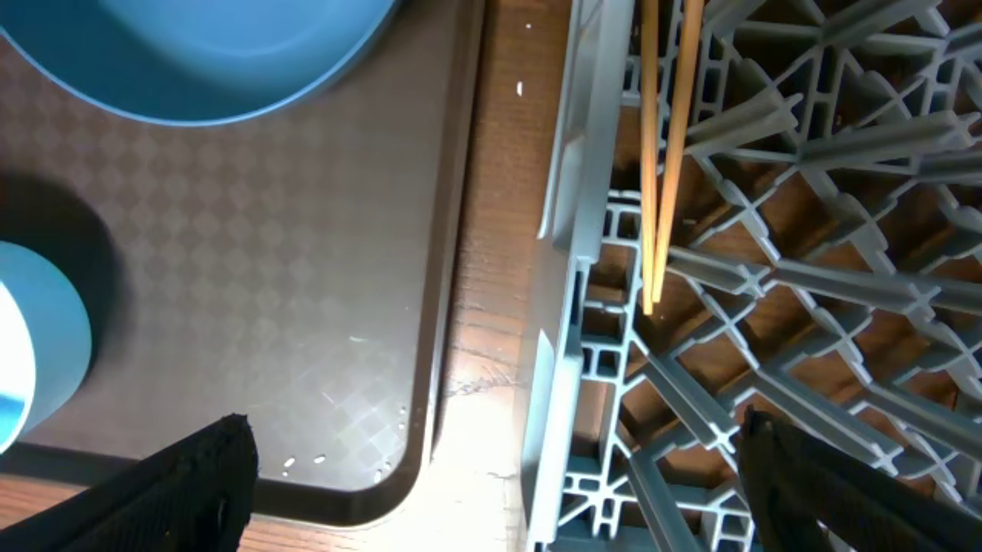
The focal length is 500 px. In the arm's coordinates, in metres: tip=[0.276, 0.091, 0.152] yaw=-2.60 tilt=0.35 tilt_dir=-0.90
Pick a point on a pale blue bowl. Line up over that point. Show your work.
Pale blue bowl: at (178, 62)
Where the gripper would land: (502, 313)
Gap right in the image ≈ -0.161 m
Gap up in the image ≈ 0.125 m
Image right, in the arm's axes = (cos(yaw), sin(yaw)) = (cos(-2.60), sin(-2.60)) = (-0.857, -0.516)
Image up, in the arm's axes = (-sin(yaw), cos(yaw)) = (0.516, -0.857)
Move = gap right × image right + gap up × image up = -0.161 × (-0.857, -0.516) + 0.125 × (0.516, -0.857) = (0.202, -0.024) m
Target = tip + move = (0.276, 0.091) + (0.202, -0.024) = (0.478, 0.067) m
Length of the move = √(0.202² + (-0.024)²) = 0.203 m
Lined up already (within 0.02 m)? 0.203 ≥ 0.02, so no
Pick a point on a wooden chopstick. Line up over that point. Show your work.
Wooden chopstick: at (680, 75)
Where the gripper would land: (502, 313)
Gap right in the image ≈ 0.076 m
Gap up in the image ≈ 0.112 m
Image right, in the arm's axes = (cos(yaw), sin(yaw)) = (cos(-2.60), sin(-2.60)) = (-0.857, -0.516)
Image up, in the arm's axes = (-sin(yaw), cos(yaw)) = (0.516, -0.857)
Move = gap right × image right + gap up × image up = 0.076 × (-0.857, -0.516) + 0.112 × (0.516, -0.857) = (-0.007, -0.135) m
Target = tip + move = (0.276, 0.091) + (-0.007, -0.135) = (0.269, -0.044) m
Length of the move = √((-0.007)² + (-0.135)²) = 0.135 m
Lined up already (within 0.02 m)? 0.135 ≥ 0.02, so no
